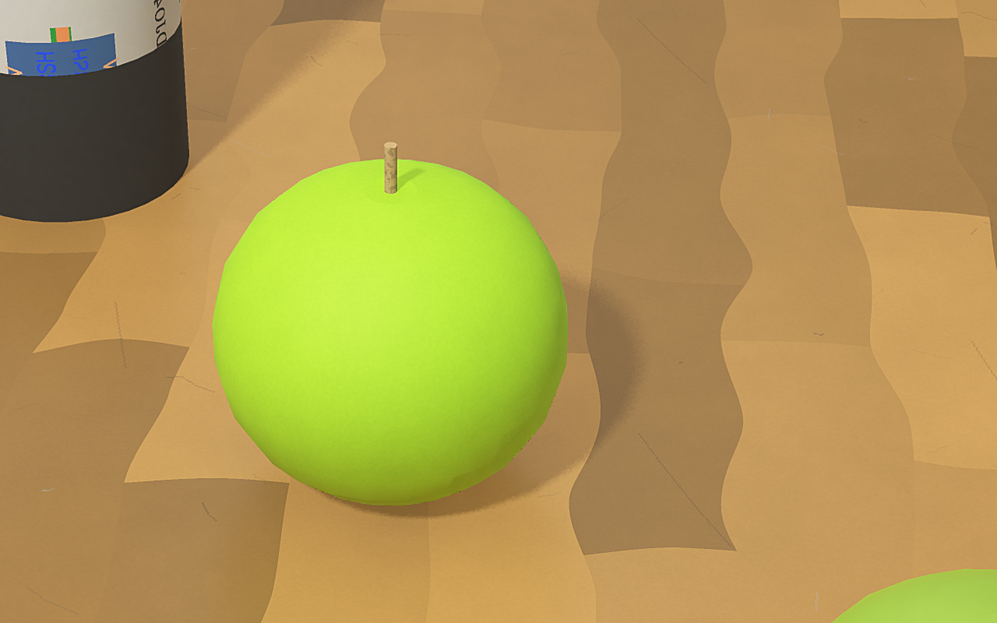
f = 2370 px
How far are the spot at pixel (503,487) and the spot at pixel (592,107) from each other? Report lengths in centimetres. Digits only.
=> 16.5
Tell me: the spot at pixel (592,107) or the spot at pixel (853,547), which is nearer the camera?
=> spot at pixel (853,547)
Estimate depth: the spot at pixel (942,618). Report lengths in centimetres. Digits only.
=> 36.3
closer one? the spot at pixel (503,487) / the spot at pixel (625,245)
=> spot at pixel (503,487)
